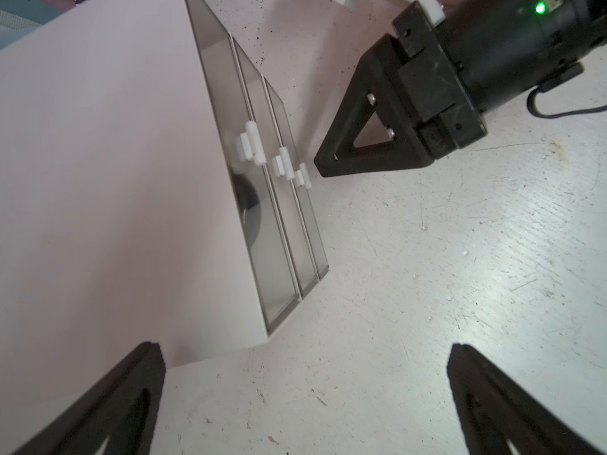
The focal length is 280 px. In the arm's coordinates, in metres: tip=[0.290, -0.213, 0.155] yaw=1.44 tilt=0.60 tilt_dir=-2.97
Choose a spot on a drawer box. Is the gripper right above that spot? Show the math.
Drawer box: pixel (93, 175)
Going straight down, the gripper lands at: (351, 283)
Offset right in the picture ≈ -0.106 m
Offset up in the picture ≈ 0.066 m
Picture right, in the arm's axes = (cos(yaw), sin(yaw)) = (cos(1.44), sin(1.44)) = (0.130, 0.991)
Picture up, in the arm's axes = (-sin(yaw), cos(yaw)) = (-0.991, 0.130)
Move = offset right × picture right + offset up × picture up = -0.106 × (0.130, 0.991) + 0.066 × (-0.991, 0.130) = (-0.079, -0.096) m
New position = tip + move = (0.290, -0.213) + (-0.079, -0.096) = (0.211, -0.309) m
Distance to move = √((-0.079)² + (-0.096)²) = 0.124 m
Lined up (within 0.02 m)? 0.124 ≥ 0.02, so no
